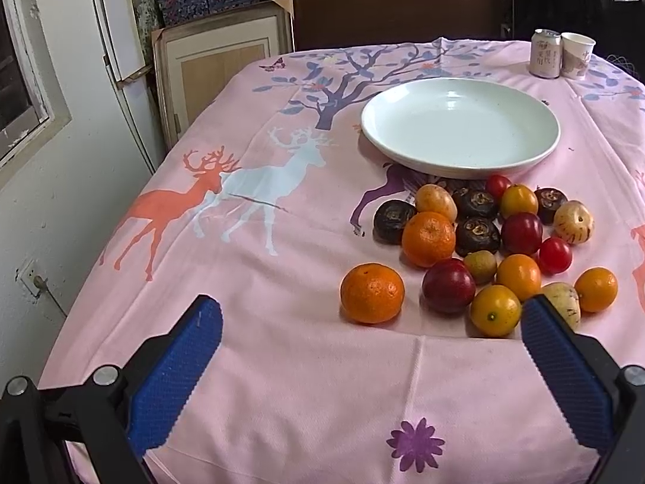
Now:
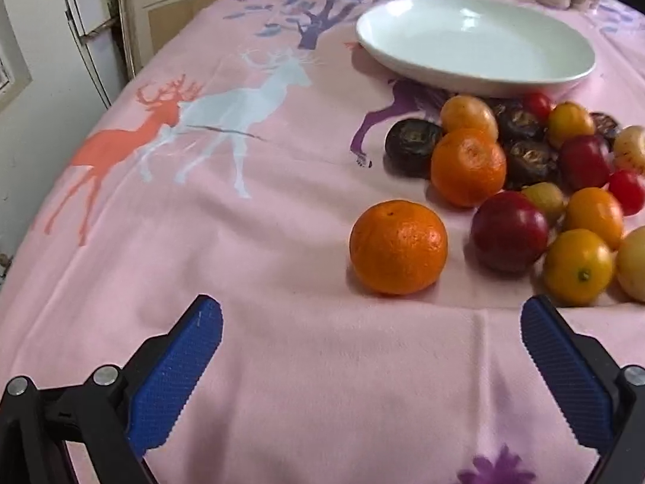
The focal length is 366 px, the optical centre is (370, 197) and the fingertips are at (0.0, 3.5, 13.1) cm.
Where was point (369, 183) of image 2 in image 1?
[360, 249]
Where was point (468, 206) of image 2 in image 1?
[426, 266]
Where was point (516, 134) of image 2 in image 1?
[472, 212]
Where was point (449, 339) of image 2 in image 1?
[397, 353]
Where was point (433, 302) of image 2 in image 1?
[393, 330]
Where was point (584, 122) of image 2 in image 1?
[528, 200]
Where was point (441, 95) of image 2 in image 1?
[423, 178]
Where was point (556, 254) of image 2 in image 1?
[477, 302]
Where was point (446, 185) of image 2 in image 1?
[410, 253]
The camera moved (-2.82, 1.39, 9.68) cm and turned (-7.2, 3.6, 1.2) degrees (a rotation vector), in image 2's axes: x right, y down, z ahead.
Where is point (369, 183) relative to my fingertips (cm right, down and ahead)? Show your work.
Same point in image 1: (360, 249)
Lens distortion: small
Corrected for the turn = (360, 249) rotated by (7.2, -3.6, -1.2) degrees = (338, 203)
Shift in x = 338 − 369 = -31 px
Pixels from centre = 338 − 370 = -32 px
Depth = (focal length × move right − pixels from centre × move ahead) / shift = (366 × (-2.82) − (-32) × 9.68) / (-31) = (-1032.12 − (-309.76)) / (-31) = -722.36 / (-31) = 23.3 cm
Right of the camera = (x − centre x) × depth / focal length = (369 − 370) × 23.3 / 366 = -0.1 cm
Down from the camera = (y − centre y) × depth / focal length = (183 − 197) × 23.3 / 366 = -0.9 cm
Offset = (right, down, depth) − fingertips = (-0.1, -0.9, 23.3) − (0.0, 3.5, 13.1) = (-0.1, -4.4, 10.2) cm
Would the fingertips close on that exact spot? no
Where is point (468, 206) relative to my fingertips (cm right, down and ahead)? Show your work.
Same point in image 1: (426, 266)
Lens distortion: small
Corrected for the turn = (426, 266) rotated by (7.2, -3.6, -1.2) degrees = (403, 218)
Shift in x = 403 − 468 = -65 px
Pixels from centre = 403 − 370 = 33 px
Depth = (focal length × move right − pixels from centre × move ahead) / shift = (366 × (-2.82) − 33 × 9.68) / (-65) = (-1032.12 − 319.44) / (-65) = -1351.56 / (-65) = 20.8 cm
Right of the camera = (x − centre x) × depth / focal length = (468 − 370) × 20.8 / 366 = 5.6 cm
Down from the camera = (y − centre y) × depth / focal length = (206 − 197) × 20.8 / 366 = 0.5 cm
Offset = (right, down, depth) − fingertips = (5.6, 0.5, 20.8) − (0.0, 3.5, 13.1) = (5.6, -3.0, 7.7) cm
Would the fingertips close on that exact spot? no
